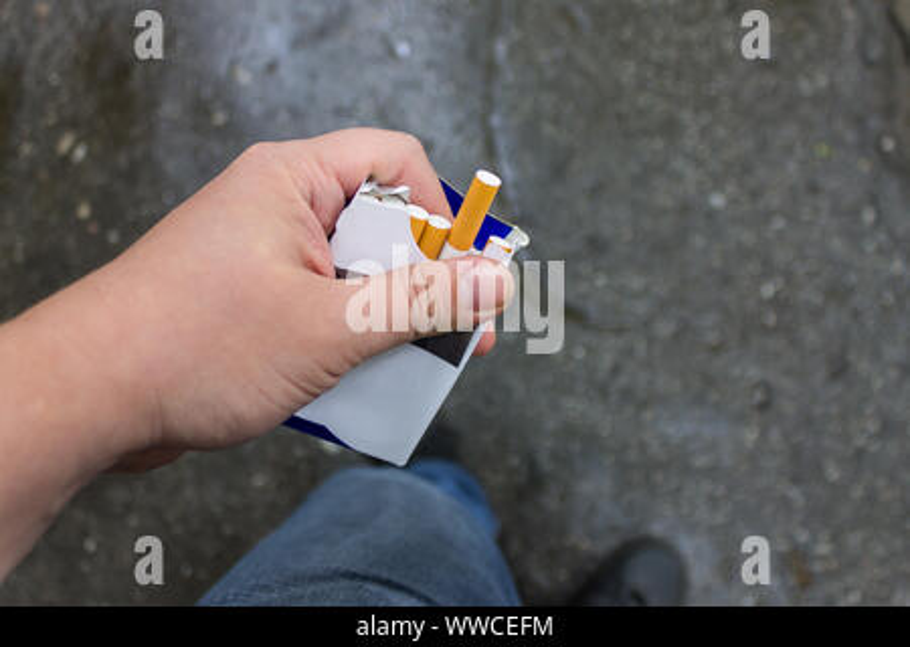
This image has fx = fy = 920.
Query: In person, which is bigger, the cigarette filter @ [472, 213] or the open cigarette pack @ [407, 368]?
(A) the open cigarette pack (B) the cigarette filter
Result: (A)
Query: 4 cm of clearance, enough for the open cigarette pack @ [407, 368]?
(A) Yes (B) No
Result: (B)
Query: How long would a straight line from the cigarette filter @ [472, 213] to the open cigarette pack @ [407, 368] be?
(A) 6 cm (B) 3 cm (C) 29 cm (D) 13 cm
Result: (A)
